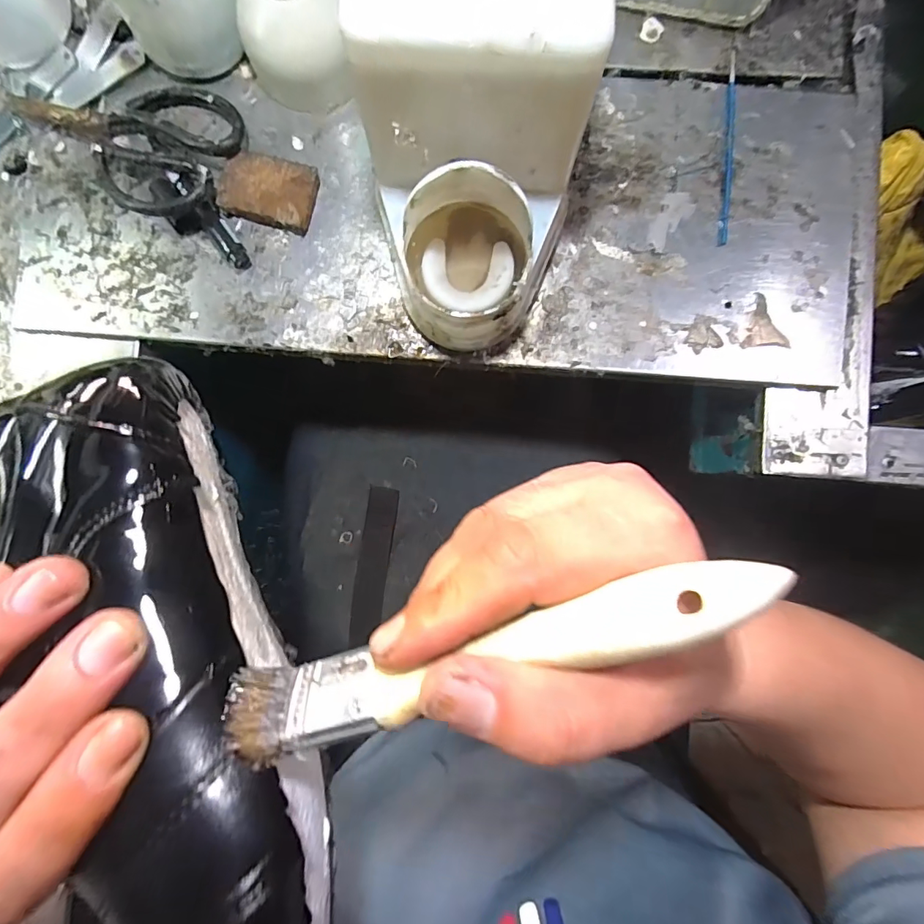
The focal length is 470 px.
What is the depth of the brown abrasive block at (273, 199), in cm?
36.5
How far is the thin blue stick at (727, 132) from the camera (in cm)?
37.2
